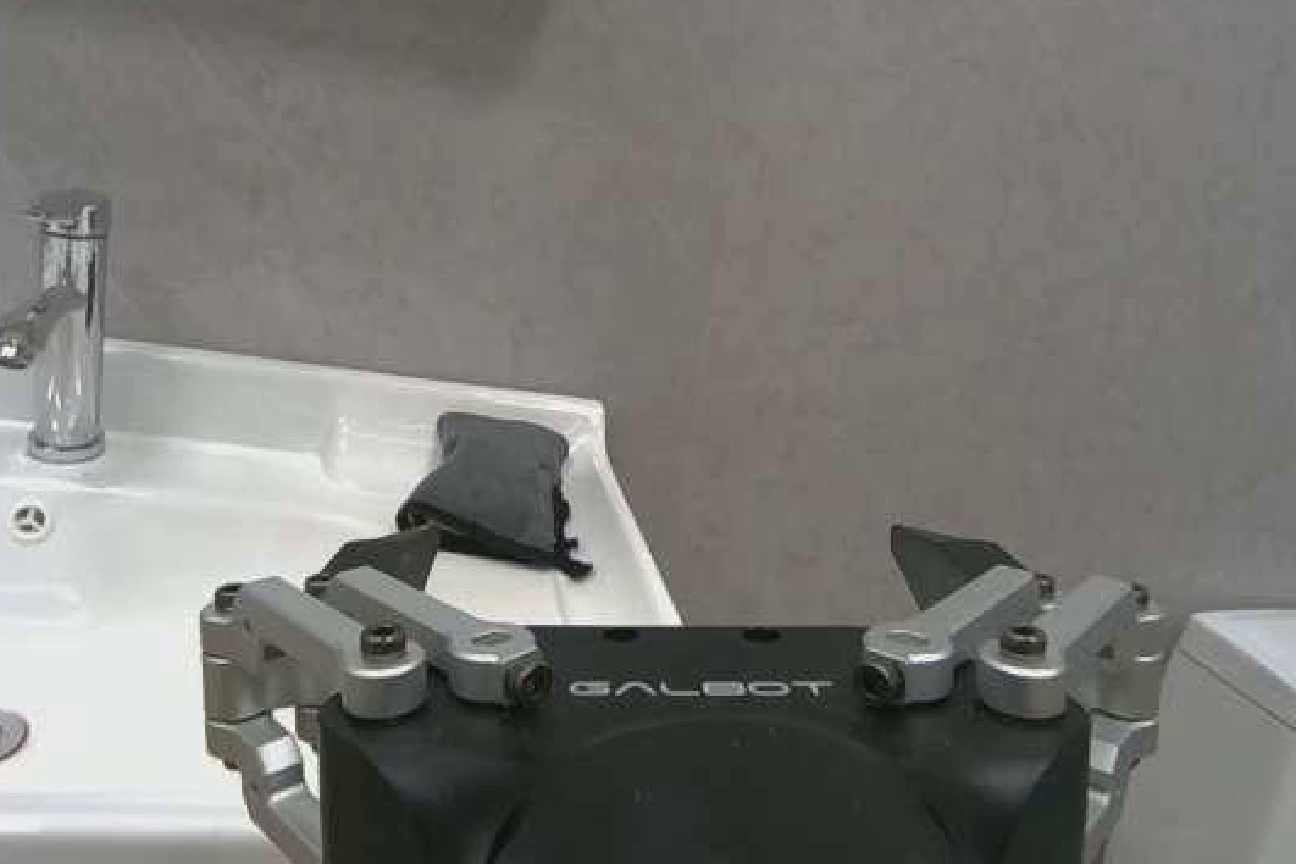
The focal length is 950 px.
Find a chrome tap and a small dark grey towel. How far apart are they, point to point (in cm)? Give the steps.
Chrome tap: at (81, 218), depth ≈ 62.2 cm
Small dark grey towel: at (494, 499), depth ≈ 64.5 cm
Gap across the image ≈ 33.0 cm
Depth gap = 64.5 - 62.2 = 2.3 cm
Total distance = √(gap across the image² + depth gap²) = √(33.0² + 2.3²) = 33.1 cm
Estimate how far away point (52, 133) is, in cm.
69.2
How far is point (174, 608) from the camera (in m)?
0.61
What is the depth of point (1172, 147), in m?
0.87
